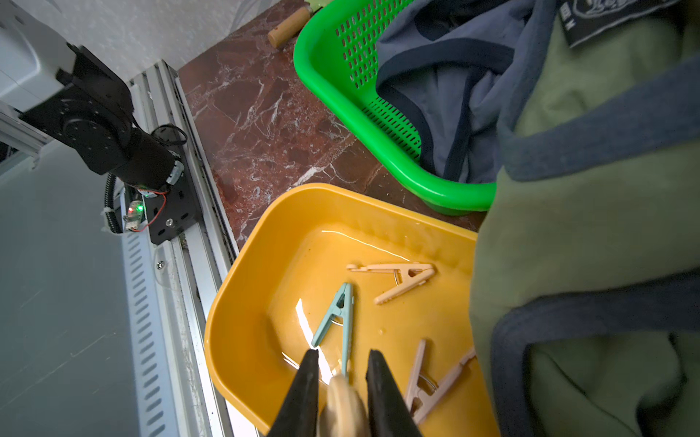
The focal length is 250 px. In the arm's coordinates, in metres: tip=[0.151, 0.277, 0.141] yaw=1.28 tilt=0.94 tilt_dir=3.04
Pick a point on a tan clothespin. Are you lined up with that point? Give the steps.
Tan clothespin: pixel (424, 270)
Where the gripper would land if it went straight down: (343, 360)
Error right in the picture ≈ 0.041 m
Error up in the picture ≈ 0.061 m
Picture right, in the arm's axes = (cos(yaw), sin(yaw)) = (cos(1.28), sin(1.28)) = (0.287, 0.958)
Picture up, in the arm's axes = (-sin(yaw), cos(yaw)) = (-0.958, 0.287)
Move = error right · picture right + error up · picture up = 0.041 · (0.287, 0.958) + 0.061 · (-0.958, 0.287) = (-0.047, 0.057) m
Target = tip + move = (0.151, 0.277) + (-0.047, 0.057) = (0.104, 0.334) m
Distance to move = √((-0.047)² + 0.057²) = 0.074 m
Lined up (within 0.02 m)? 0.074 ≥ 0.02, so no
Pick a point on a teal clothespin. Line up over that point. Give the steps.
Teal clothespin: pixel (343, 301)
Where the gripper would land if it went straight down: (343, 360)
Error right in the picture ≈ -0.031 m
Error up in the picture ≈ 0.040 m
Picture right, in the arm's axes = (cos(yaw), sin(yaw)) = (cos(1.28), sin(1.28)) = (0.287, 0.958)
Picture up, in the arm's axes = (-sin(yaw), cos(yaw)) = (-0.958, 0.287)
Move = error right · picture right + error up · picture up = -0.031 · (0.287, 0.958) + 0.040 · (-0.958, 0.287) = (-0.047, -0.018) m
Target = tip + move = (0.151, 0.277) + (-0.047, -0.018) = (0.104, 0.259) m
Distance to move = √((-0.047)² + (-0.018)²) = 0.050 m
Lined up already (within 0.02 m)? 0.050 ≥ 0.02, so no
